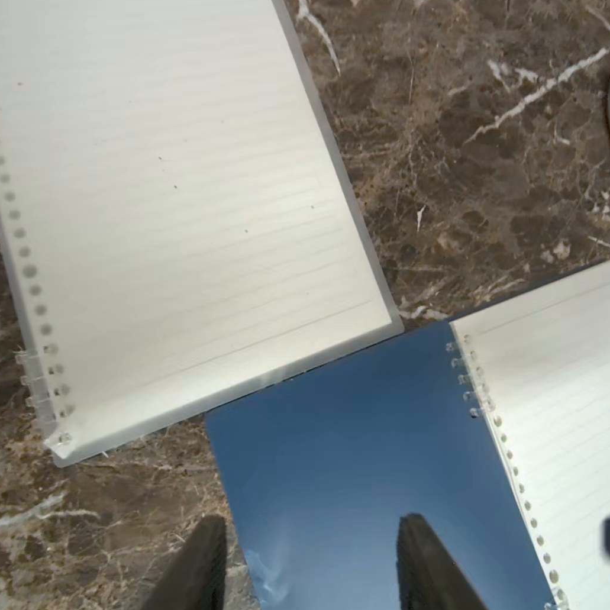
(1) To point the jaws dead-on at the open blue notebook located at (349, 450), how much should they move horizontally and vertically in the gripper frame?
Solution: right 2.1 centimetres, then down 7.4 centimetres
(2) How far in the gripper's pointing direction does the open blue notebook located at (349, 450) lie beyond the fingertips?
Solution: roughly 10.1 centimetres
